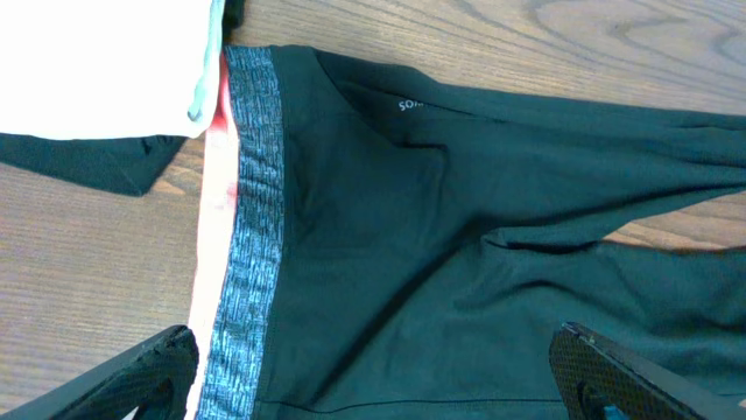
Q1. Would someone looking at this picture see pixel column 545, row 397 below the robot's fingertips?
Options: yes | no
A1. yes

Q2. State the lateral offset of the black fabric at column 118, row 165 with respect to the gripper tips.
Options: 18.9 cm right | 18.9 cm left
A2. 18.9 cm left

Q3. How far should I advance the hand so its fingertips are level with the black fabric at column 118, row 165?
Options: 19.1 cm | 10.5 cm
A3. 19.1 cm

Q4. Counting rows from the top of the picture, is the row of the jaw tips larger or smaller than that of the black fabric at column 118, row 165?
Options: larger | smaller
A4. larger

